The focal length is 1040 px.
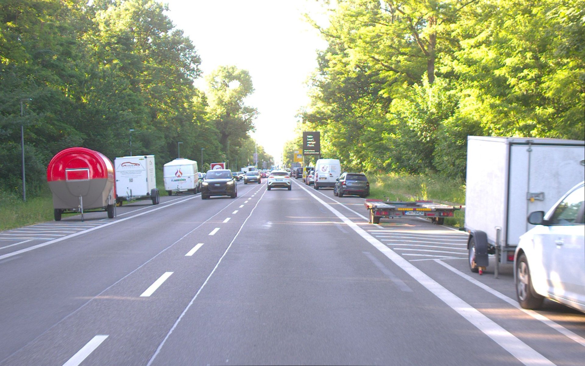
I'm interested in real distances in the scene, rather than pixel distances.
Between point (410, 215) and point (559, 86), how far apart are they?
43.2 ft

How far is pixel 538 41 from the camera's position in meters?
38.7

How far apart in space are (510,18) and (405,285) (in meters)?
28.3

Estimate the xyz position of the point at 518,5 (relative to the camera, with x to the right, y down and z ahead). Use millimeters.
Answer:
(9606, -7252, 44014)

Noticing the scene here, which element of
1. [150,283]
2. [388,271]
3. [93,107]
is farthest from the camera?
[93,107]

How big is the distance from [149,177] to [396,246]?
29827 millimetres

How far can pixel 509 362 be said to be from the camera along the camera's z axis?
334 inches

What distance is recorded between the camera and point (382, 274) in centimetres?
1539

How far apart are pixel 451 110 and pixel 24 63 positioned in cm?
2876

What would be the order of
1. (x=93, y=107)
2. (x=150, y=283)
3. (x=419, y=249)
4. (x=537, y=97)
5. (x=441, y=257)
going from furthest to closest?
(x=93, y=107) → (x=537, y=97) → (x=419, y=249) → (x=441, y=257) → (x=150, y=283)

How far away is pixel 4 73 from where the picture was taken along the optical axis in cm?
5056

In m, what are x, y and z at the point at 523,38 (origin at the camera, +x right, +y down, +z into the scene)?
(8.76, -5.23, 39.18)

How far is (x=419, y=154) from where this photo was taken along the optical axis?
79704 millimetres

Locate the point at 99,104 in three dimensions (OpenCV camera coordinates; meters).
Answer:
(-12.78, -4.96, 69.86)

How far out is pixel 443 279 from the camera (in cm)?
1519

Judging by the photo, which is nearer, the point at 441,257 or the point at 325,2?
the point at 441,257

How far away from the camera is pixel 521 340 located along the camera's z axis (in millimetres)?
9548

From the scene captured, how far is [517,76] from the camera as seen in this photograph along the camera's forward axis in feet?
127

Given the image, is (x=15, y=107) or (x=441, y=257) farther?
(x=15, y=107)

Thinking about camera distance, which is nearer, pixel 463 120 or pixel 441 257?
pixel 441 257

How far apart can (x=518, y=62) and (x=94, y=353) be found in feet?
106

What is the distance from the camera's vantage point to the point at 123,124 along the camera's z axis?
74744 mm

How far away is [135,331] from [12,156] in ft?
152
